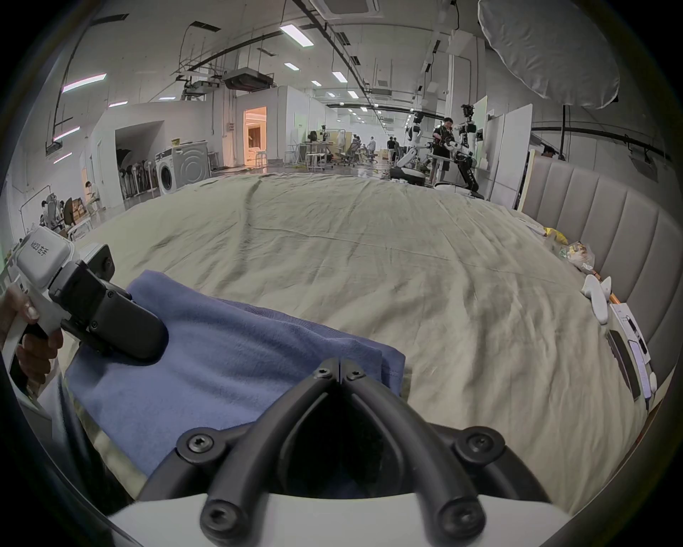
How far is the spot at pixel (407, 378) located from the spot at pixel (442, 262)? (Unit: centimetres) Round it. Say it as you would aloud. Twenty centimetres
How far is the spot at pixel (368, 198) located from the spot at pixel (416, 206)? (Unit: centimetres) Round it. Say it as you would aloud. Fourteen centimetres
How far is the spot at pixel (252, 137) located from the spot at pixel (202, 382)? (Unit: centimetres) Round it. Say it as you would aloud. Eight hundred thirty-three centimetres
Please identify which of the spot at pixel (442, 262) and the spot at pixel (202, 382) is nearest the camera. The spot at pixel (202, 382)
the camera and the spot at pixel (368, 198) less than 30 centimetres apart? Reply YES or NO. NO
